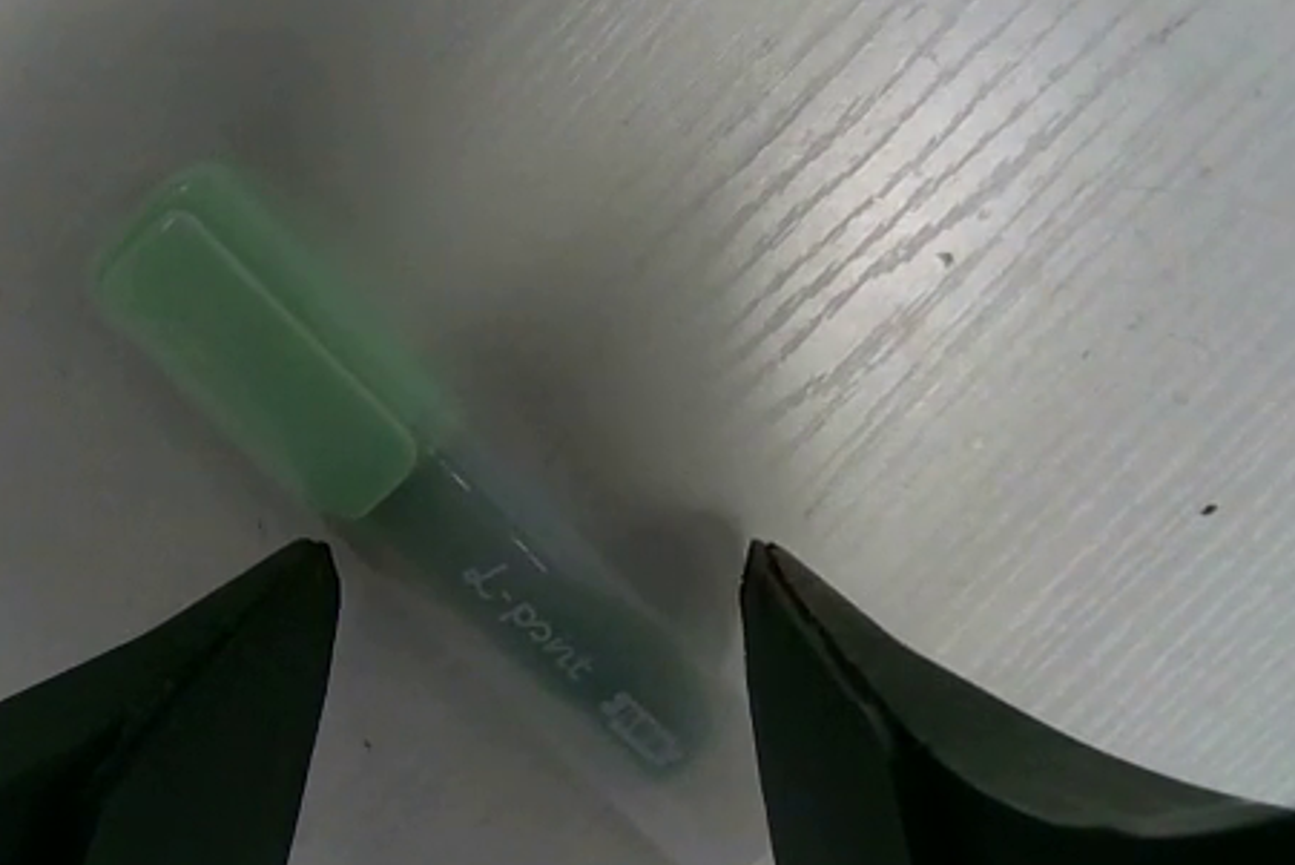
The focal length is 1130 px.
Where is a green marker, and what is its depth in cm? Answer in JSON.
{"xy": [211, 283], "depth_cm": 13.4}
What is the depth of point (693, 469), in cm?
15.3
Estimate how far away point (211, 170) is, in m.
0.14
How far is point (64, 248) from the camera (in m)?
0.14
